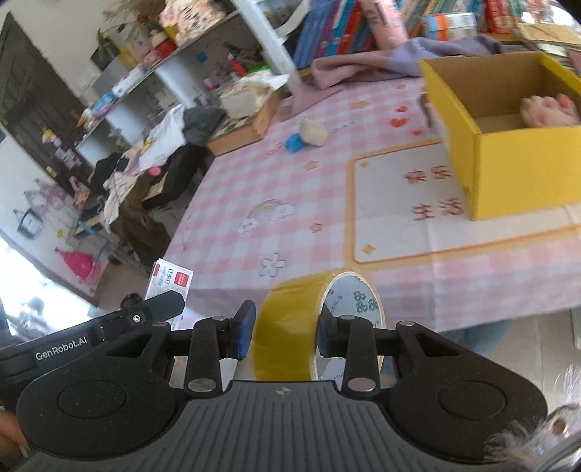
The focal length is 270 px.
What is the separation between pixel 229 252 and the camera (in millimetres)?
419

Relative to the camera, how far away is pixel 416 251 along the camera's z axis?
0.27 metres

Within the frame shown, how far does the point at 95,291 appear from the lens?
208.6 centimetres

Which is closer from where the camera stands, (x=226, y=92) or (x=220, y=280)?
(x=220, y=280)

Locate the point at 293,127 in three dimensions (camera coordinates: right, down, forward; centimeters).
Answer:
(2.7, -25.3, 56.7)

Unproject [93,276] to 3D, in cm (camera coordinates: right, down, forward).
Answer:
(-171.8, 31.6, 205.3)

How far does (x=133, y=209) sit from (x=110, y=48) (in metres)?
0.83

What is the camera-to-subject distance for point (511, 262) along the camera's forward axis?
0.20 metres

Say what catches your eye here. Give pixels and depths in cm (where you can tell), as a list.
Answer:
- yellow cardboard box (508, 174): 18.8 cm
- pink plush paw (548, 108)

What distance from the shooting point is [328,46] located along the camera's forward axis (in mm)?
618

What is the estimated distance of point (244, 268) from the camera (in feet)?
1.26

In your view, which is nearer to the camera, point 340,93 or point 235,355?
point 235,355

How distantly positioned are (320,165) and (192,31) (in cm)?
55.2

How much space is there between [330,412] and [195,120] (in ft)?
2.81

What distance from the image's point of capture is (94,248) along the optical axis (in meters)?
2.04

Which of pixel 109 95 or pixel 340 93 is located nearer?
pixel 340 93

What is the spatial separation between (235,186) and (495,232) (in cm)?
45.4

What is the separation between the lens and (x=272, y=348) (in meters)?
0.11
